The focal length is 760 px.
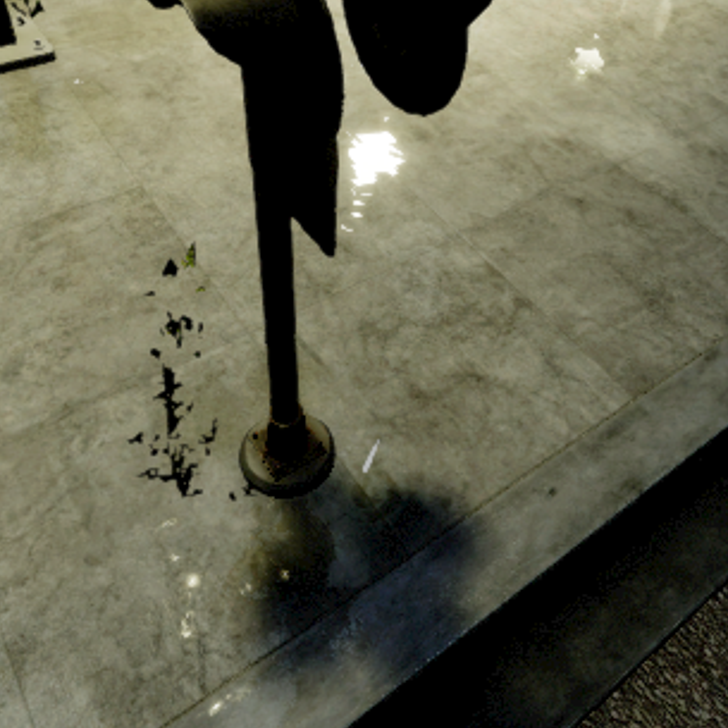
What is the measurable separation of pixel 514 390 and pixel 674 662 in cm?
119

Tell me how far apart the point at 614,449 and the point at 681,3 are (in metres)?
4.67

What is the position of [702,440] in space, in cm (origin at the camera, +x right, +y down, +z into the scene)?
(145, 31, 325)

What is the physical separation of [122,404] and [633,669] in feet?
7.31

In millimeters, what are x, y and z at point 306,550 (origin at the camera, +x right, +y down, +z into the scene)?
(-194, 648, 2963)

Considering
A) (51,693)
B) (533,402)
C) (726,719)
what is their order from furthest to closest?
(533,402)
(726,719)
(51,693)

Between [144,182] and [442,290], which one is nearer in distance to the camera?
[442,290]

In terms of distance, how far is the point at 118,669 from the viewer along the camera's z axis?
2.72m

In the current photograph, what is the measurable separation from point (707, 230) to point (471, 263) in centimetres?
143

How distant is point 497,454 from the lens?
3218 millimetres

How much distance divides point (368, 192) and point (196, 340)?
1.34 m

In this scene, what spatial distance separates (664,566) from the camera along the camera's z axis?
3148 millimetres

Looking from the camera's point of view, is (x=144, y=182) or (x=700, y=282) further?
(x=144, y=182)

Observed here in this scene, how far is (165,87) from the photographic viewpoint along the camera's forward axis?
4806 millimetres

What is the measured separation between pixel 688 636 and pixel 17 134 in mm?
4252

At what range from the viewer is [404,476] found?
3.15m

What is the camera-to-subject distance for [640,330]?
3.65m

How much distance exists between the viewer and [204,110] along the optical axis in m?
4.65

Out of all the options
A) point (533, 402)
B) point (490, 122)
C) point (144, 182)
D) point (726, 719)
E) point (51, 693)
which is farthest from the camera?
point (490, 122)

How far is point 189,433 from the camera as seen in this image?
3253mm

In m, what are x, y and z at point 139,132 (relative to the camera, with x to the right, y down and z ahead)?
(-1.32, -1.40, 4.50)

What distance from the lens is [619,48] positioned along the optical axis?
5382 mm

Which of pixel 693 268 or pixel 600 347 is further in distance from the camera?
pixel 693 268
